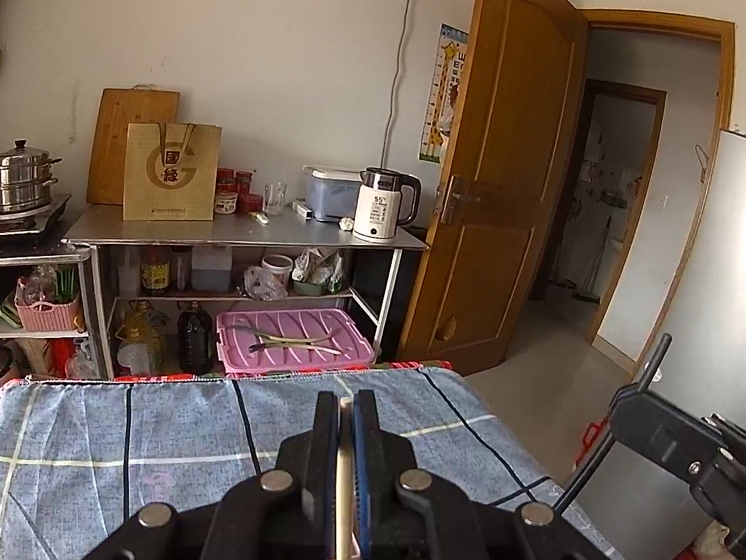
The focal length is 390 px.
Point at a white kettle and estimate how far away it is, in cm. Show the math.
Location: (378, 202)
Edge pixels: (383, 239), (392, 171)
Span in pixels = √((392 − 383)² + (239 − 171)²) = 69 px
Real span ≈ 23.0 cm
Depth = focal length × real span / span in pixels = 390 × 23.0 / 69 = 130.0 cm
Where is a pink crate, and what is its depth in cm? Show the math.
Location: (328, 324)
Edge pixels: (219, 343), (363, 337)
Span in pixels = √((363 − 219)² + (343 − 337)²) = 144 px
Real span ≈ 53.1 cm
Depth = focal length × real span / span in pixels = 390 × 53.1 / 144 = 143.8 cm
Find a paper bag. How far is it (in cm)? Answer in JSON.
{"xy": [169, 159], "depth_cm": 109.4}
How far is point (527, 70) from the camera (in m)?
1.24
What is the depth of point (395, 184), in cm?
123.6
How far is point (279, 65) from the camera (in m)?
1.31
